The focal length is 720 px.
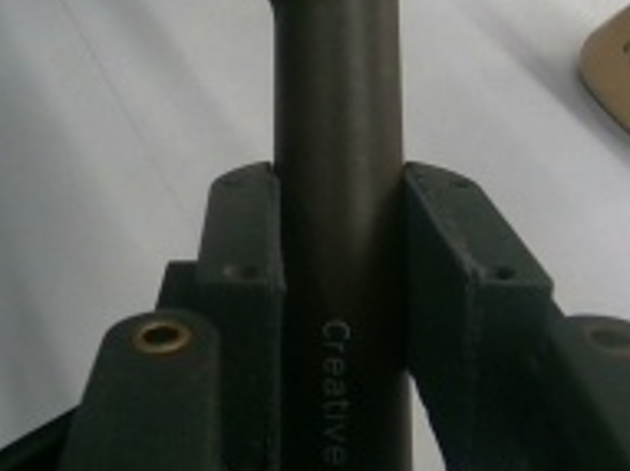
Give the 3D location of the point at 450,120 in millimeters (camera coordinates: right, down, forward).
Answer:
(57, -49, 305)

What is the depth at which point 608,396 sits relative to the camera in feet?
0.208

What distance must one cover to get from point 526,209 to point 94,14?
193 mm

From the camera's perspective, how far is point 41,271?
0.219 meters

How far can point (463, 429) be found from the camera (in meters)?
0.076

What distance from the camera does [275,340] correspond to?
0.241ft

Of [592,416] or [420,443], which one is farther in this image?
[420,443]

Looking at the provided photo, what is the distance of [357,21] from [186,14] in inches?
9.19

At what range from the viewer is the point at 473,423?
75 millimetres

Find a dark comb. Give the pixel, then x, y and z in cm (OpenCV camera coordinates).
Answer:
(324, 8), at (0.1, -2.9, 8.9)

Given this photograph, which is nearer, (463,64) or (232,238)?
(232,238)

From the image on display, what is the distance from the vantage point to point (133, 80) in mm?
274

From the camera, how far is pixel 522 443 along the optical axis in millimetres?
75

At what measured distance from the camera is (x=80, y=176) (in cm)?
24.2

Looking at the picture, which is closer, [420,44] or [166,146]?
[166,146]

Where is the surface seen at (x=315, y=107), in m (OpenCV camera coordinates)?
(0.000, -0.016, 0.089)

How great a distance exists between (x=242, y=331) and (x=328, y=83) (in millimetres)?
34

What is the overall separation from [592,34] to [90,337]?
0.865ft
